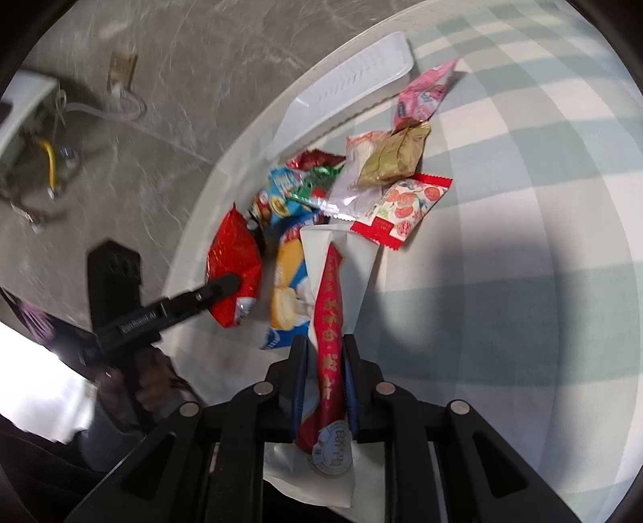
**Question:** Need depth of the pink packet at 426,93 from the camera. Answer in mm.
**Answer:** about 163 mm

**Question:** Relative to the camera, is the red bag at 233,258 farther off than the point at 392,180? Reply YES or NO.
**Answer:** YES

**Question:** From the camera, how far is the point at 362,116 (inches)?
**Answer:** about 10.1 in

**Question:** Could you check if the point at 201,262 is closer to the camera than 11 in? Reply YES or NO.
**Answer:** NO

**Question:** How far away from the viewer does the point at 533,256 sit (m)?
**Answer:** about 0.090 m

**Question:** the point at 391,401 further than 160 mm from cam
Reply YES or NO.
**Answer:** NO

